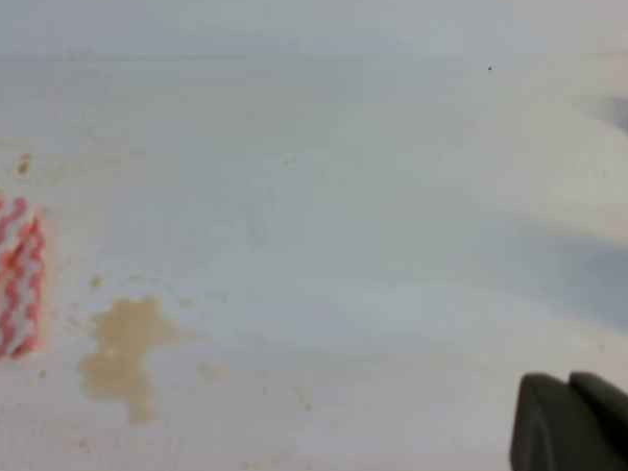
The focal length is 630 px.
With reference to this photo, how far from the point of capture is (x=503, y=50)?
0.605 metres

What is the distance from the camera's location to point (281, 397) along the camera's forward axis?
0.295 metres

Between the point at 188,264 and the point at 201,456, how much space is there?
0.121 m

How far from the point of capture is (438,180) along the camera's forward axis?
44.1 cm

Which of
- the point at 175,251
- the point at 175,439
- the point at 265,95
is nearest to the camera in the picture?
the point at 175,439

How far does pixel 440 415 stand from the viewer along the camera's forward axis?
0.966 ft

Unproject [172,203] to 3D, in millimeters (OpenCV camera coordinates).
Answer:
(-89, -20, 399)

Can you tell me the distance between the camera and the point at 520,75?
0.574 metres

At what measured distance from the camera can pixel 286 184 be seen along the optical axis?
0.423 m

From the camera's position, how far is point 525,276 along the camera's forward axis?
1.224 ft

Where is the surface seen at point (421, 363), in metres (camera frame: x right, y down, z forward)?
(0.054, 0.064, 0.317)

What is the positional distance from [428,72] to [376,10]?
70 mm

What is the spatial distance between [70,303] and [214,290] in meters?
0.074

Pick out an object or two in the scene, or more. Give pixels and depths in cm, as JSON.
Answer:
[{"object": "small blotch", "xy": [123, 352], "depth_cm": 30.7}, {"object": "rag", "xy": [7, 278], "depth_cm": 33.2}]

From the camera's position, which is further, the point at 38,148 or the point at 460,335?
the point at 38,148

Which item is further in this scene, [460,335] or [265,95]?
[265,95]

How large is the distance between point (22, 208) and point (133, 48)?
0.773ft

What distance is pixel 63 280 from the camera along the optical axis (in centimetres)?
34.0
